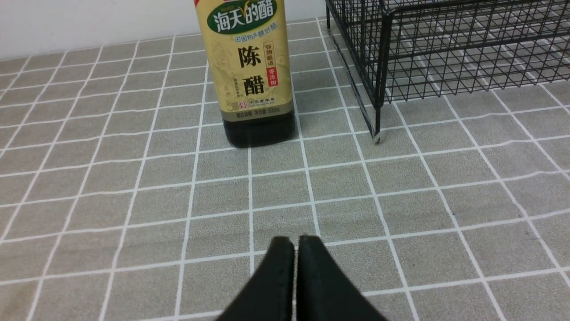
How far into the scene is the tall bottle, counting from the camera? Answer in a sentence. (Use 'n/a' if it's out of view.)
Its depth is about 31.8 cm.

